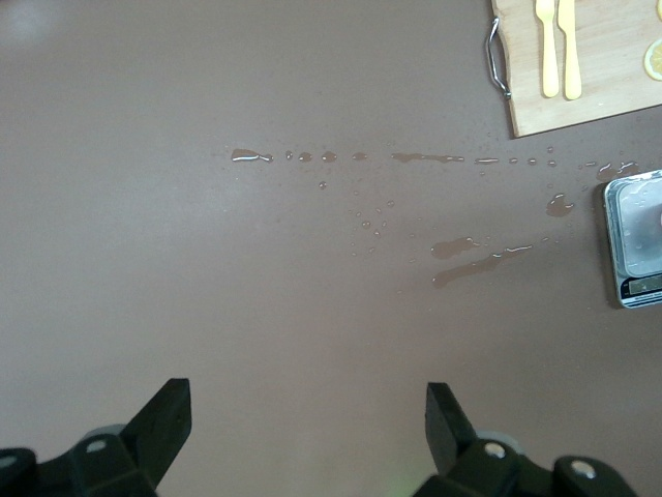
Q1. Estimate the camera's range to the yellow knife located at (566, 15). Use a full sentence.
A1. Looking through the camera, the yellow knife located at (566, 15) is about 57.1 cm away.

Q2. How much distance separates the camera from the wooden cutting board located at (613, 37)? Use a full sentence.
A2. Seen from the camera, the wooden cutting board located at (613, 37) lies at a depth of 57.6 cm.

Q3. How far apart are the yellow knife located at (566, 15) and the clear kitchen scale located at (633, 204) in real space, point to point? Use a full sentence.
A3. The clear kitchen scale located at (633, 204) lies at a distance from the yellow knife located at (566, 15) of about 29.1 cm.

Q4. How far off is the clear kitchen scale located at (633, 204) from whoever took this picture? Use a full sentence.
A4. From the viewpoint of this photo, the clear kitchen scale located at (633, 204) is 58.3 cm away.

